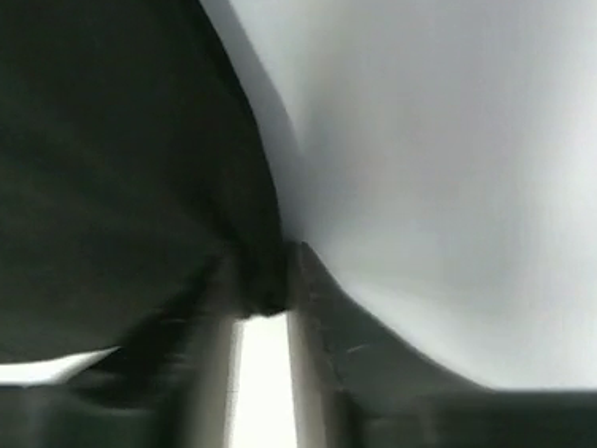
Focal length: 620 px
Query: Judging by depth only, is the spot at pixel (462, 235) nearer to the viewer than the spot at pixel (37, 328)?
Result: yes
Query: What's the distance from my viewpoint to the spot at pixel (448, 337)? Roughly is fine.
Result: 0.15 m
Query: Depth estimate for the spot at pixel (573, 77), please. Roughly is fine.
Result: 0.11 m
